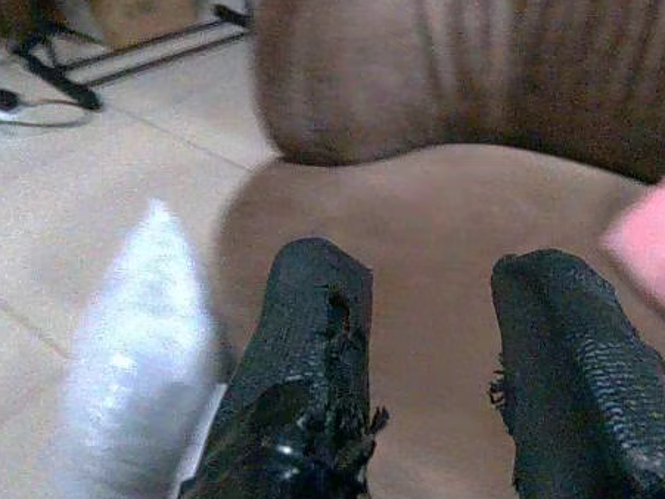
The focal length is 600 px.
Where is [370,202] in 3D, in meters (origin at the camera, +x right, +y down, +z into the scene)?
(0.043, -0.051, 0.649)

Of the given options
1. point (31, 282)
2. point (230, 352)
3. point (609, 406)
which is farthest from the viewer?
point (31, 282)

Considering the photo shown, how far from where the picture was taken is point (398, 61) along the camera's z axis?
697 millimetres

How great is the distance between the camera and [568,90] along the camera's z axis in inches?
28.15

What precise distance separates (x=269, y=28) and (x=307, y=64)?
2.28 inches

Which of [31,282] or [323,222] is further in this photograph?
[31,282]

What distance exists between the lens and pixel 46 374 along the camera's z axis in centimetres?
98.0

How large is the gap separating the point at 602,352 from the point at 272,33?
648mm

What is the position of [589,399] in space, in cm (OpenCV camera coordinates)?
(2.7, 1.6, 6.2)

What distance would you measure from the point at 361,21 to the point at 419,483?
0.482 meters

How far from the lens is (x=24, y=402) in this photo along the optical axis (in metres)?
0.944

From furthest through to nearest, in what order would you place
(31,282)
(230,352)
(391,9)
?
(31,282) > (391,9) > (230,352)

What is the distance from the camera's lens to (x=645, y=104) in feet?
2.217

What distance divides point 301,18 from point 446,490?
0.486 metres

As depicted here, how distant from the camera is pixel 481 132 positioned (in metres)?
0.784

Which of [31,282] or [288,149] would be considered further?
[31,282]

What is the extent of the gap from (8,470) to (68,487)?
0.269 m

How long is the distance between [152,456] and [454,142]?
516mm

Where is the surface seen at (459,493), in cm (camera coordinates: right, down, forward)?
(8.9, 17.0, 41.7)

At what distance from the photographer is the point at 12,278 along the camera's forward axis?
44.85 inches

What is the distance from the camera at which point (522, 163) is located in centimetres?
73.9

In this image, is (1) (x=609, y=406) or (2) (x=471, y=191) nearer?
(1) (x=609, y=406)

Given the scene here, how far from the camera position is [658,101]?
0.666m
